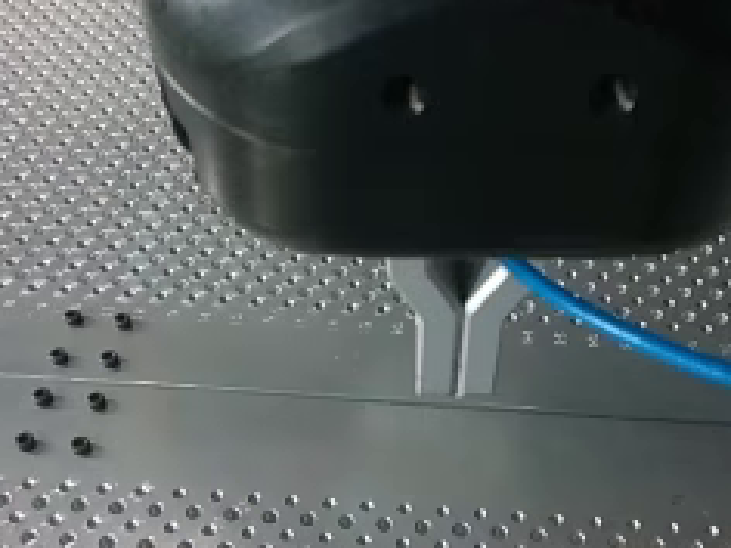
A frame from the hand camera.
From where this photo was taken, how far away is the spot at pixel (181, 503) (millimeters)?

491 mm

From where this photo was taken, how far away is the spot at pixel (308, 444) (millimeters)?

517 mm

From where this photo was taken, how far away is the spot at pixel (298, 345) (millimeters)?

566 mm

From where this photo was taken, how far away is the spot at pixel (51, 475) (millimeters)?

503 mm

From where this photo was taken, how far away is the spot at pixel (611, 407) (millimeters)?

536 mm

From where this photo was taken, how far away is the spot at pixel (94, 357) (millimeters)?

558 mm

